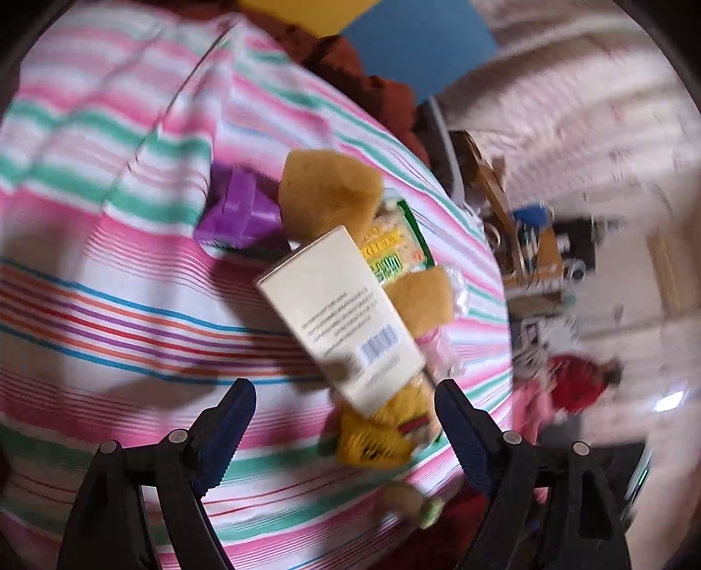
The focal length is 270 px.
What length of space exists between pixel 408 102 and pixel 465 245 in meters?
0.277

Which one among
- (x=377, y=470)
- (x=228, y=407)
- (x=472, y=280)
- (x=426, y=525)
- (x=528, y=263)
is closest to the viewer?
(x=228, y=407)

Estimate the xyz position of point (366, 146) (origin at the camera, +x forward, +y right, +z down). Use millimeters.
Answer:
(282, 24, -185)

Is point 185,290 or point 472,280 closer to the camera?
point 185,290

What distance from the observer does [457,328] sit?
37.6 centimetres

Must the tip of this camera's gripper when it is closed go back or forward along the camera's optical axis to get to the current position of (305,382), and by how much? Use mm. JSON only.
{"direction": "forward", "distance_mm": 44}

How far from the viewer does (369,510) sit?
186mm

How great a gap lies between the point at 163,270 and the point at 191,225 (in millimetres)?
31

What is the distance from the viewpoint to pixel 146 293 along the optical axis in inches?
4.40

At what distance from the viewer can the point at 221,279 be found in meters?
0.148

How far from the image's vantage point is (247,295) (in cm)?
15.8

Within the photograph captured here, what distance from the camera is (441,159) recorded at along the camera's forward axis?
0.610 meters

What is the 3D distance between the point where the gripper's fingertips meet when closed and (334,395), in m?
0.068

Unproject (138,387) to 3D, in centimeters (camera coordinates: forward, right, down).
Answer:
(10.0, -10.2, 4.1)

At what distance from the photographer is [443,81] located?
588 mm

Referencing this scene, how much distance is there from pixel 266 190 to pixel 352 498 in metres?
0.232

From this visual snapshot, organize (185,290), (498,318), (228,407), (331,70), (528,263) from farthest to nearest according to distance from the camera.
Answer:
(528,263) > (498,318) > (331,70) > (185,290) > (228,407)

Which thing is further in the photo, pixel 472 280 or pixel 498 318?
pixel 498 318

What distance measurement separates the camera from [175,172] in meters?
0.125

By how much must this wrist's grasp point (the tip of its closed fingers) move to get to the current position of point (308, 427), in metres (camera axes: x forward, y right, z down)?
(0.037, -0.025, 0.048)

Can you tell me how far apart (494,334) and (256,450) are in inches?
21.30

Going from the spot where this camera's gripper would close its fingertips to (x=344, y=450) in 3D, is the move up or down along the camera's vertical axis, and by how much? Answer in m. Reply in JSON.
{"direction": "down", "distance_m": 0.060}

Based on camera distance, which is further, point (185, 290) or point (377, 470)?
point (377, 470)

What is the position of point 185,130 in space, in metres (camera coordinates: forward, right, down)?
(0.129, -0.105, -0.114)

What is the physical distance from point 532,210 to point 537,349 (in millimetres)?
1146

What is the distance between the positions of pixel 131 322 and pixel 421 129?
0.864m

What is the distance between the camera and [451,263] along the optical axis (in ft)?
1.307
